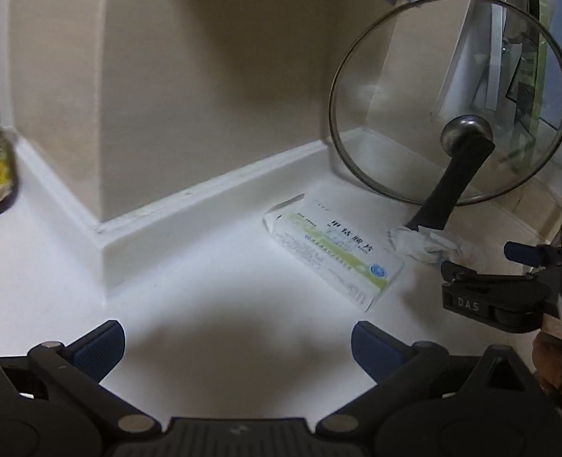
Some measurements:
farther from camera: pixel (123, 119) or pixel (365, 315)?
a: pixel (123, 119)
b: pixel (365, 315)
Answer: b
Of pixel (376, 264) and pixel (342, 374), which sits deeper in the scene?
a: pixel (342, 374)
b: pixel (376, 264)
Answer: b
Find the distance between pixel (183, 182) and the camera.
a: 26.3 centimeters
b: 50.8 centimeters
Answer: a
What's the spatial distance between pixel (183, 182) and pixel (376, 264)?
a: 36.5 centimeters
b: 18.9 centimeters
Answer: b
Which is closest to the camera between pixel (213, 209) and pixel (300, 137)?
a: pixel (213, 209)
b: pixel (300, 137)
Answer: a
